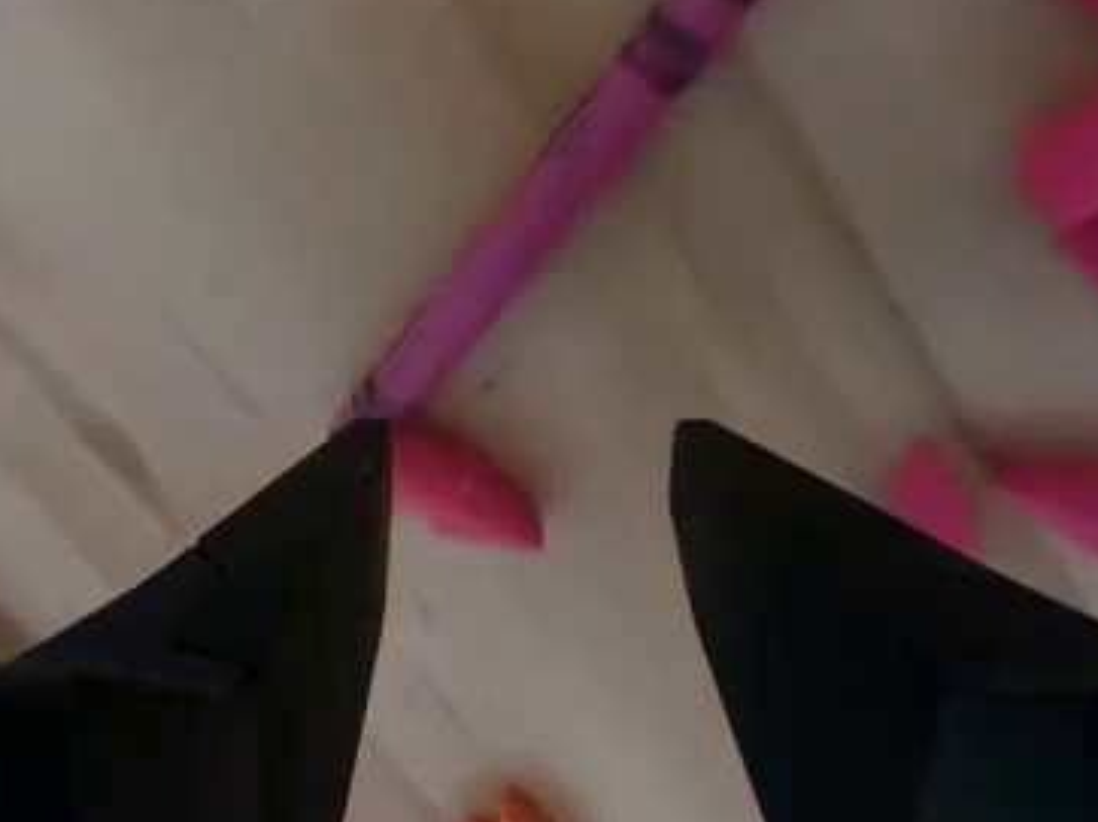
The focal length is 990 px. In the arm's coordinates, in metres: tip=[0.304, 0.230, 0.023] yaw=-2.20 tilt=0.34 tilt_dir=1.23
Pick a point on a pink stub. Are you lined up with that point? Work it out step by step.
Pink stub: at (468, 492)
Spot straight below the gripper: (593, 365)
Gap right in the picture: about -0.015 m
Gap up in the picture: about -0.018 m
Picture right, in the arm's axes = (cos(yaw), sin(yaw)) = (cos(-2.20), sin(-2.20)) = (-0.589, -0.808)
Picture up, in the arm's axes = (-sin(yaw), cos(yaw)) = (0.808, -0.589)
Move = gap right * picture right + gap up * picture up = -0.015 * (-0.589, -0.808) + (-0.018) * (0.808, -0.589) = (-0.006, 0.023) m
Goal = tip + move = (0.304, 0.230) + (-0.006, 0.023) = (0.298, 0.253) m
Distance to move = sqrt((-0.006)^2 + 0.023^2) = 0.024 m
Lined up (within 0.02 m)? 0.024 >= 0.02, so no
